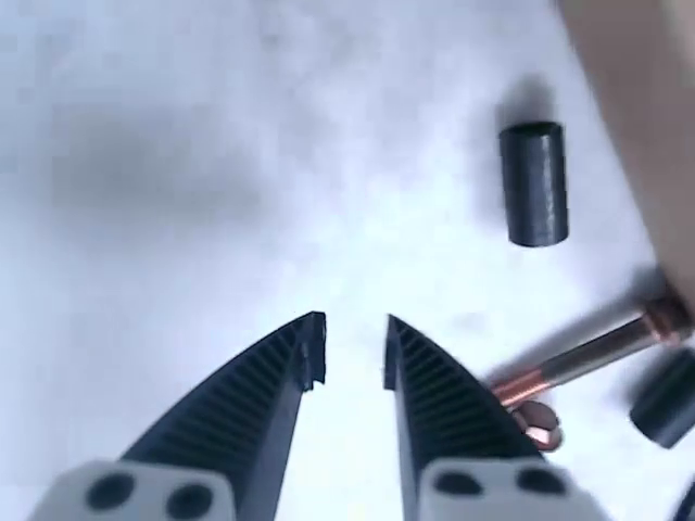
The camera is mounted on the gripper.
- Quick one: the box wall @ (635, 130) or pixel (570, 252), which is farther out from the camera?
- pixel (570, 252)
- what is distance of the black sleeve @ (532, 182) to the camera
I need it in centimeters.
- 14.2 cm
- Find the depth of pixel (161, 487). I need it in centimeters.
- 7.2 cm
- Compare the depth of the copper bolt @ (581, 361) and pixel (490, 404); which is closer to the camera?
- pixel (490, 404)
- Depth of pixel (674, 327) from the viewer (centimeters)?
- 16.1 cm
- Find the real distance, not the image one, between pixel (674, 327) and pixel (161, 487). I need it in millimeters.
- 160 mm
